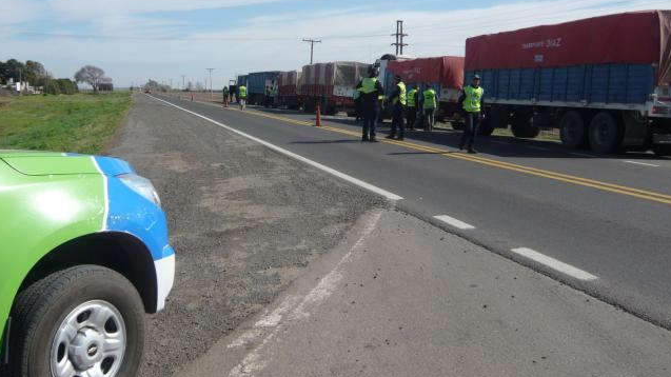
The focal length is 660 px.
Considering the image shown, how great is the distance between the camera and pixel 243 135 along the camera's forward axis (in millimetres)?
19638

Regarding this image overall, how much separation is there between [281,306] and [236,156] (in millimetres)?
9417

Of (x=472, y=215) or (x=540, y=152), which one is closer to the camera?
(x=472, y=215)

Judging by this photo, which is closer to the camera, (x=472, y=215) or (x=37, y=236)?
(x=37, y=236)

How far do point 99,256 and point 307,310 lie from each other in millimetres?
1597

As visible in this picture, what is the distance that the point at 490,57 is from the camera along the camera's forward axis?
71.5 ft

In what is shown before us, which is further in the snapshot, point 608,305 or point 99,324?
point 608,305

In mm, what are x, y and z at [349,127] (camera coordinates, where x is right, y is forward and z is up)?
(521, 25019, 2297)

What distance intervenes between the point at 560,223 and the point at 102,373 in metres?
5.61

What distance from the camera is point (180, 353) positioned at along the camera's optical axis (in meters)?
3.79

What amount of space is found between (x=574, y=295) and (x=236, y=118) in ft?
88.1

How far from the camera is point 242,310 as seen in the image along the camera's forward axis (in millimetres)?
4515

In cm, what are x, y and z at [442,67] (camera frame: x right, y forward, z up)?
(421, 2585, 472)

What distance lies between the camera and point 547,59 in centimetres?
1900

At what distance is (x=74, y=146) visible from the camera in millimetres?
17689

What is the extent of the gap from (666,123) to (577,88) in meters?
2.54

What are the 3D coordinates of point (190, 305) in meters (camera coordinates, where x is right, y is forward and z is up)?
(-1.02, 4.61, -0.82)

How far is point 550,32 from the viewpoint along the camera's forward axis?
1895 centimetres

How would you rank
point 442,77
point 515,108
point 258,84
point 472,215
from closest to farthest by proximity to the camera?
point 472,215 → point 515,108 → point 442,77 → point 258,84

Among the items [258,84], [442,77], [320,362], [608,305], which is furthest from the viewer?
[258,84]

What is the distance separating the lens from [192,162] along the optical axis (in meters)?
12.7

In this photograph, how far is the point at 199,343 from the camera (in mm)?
3935

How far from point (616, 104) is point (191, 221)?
498 inches
